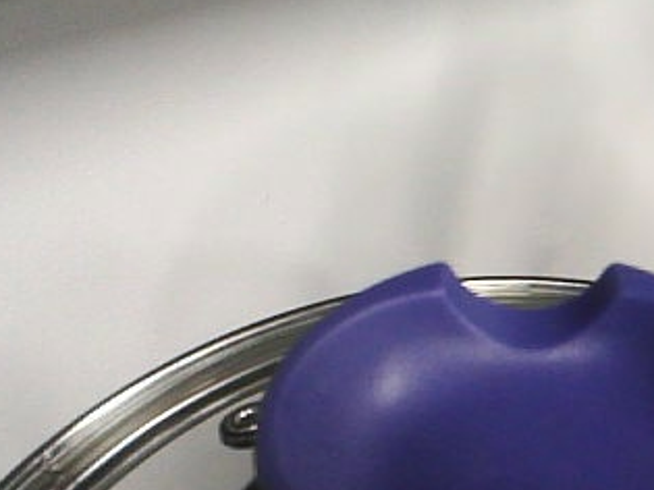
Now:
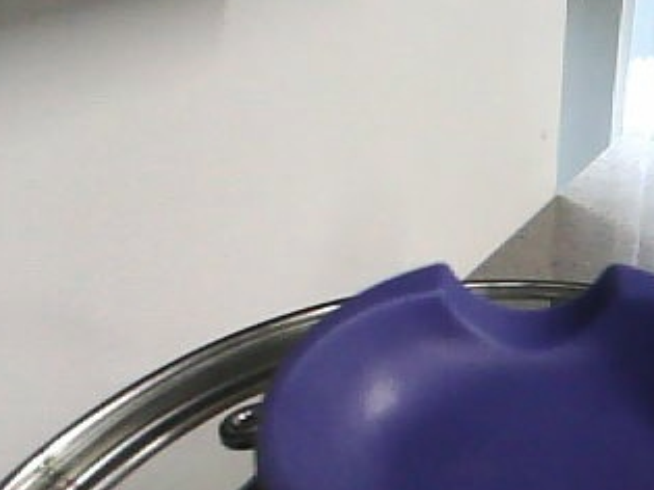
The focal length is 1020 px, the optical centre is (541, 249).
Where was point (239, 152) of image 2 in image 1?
[652, 60]
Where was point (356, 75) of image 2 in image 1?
out of view
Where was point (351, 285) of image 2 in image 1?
out of view
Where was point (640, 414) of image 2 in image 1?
moved
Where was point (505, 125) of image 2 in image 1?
out of view
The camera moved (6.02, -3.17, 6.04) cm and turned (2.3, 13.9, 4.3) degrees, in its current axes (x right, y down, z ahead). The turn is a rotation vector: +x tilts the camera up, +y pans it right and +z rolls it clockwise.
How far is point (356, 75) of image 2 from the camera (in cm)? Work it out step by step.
In image 1: out of view, so can't triangulate
Depth by eye ≈ 55.2 cm
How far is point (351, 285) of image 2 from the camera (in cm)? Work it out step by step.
In image 1: out of view, so can't triangulate
Depth by eye ≈ 59.8 cm
